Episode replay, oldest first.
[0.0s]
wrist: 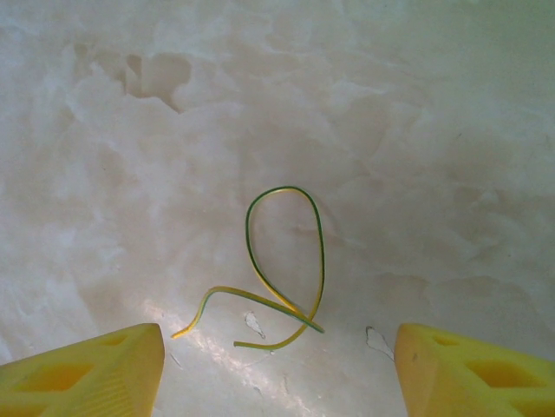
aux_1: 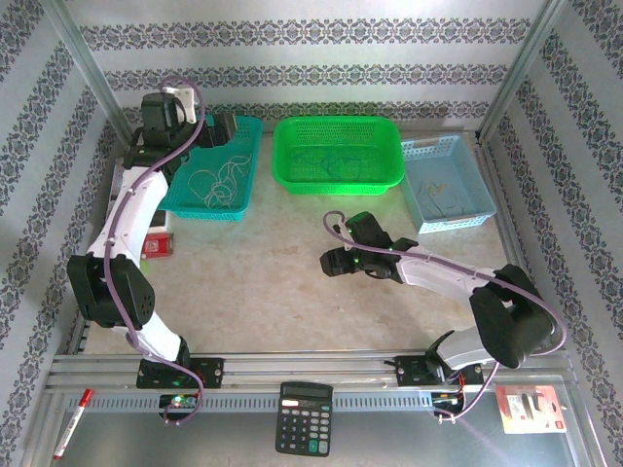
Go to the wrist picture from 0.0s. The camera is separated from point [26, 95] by 0.192 m.
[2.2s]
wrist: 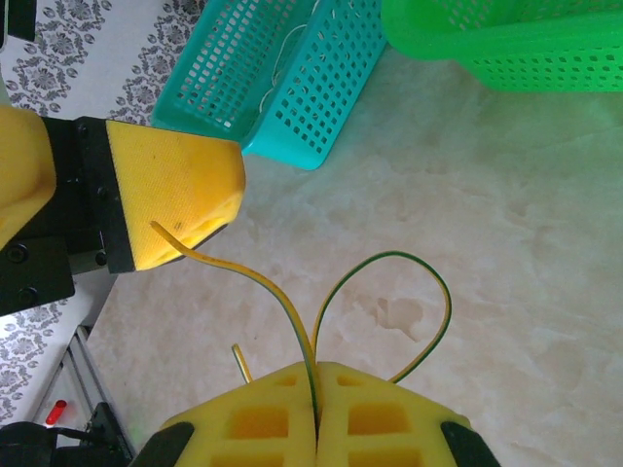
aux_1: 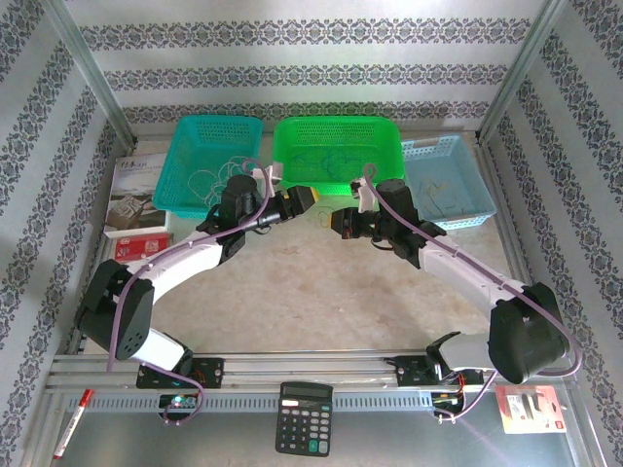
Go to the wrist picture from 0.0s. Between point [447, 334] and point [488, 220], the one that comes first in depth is point [447, 334].
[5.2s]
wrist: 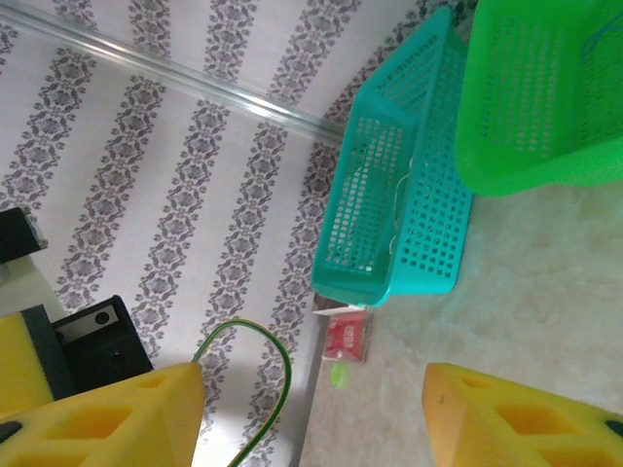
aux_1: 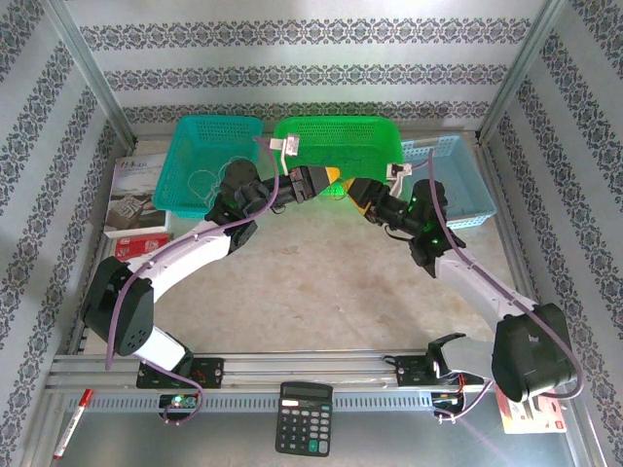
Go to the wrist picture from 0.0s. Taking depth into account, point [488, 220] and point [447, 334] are 0.065 m apart.
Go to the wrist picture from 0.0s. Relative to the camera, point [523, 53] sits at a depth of 0.130 m.
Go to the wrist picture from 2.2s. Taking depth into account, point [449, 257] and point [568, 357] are 0.093 m apart.
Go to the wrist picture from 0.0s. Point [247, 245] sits 0.151 m from the camera.
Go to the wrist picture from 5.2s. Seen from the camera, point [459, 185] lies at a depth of 0.436 m.
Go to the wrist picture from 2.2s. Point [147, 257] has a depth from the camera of 0.142 m.
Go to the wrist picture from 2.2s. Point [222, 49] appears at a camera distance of 0.494 m.
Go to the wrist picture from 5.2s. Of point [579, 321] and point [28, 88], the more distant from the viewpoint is point [28, 88].
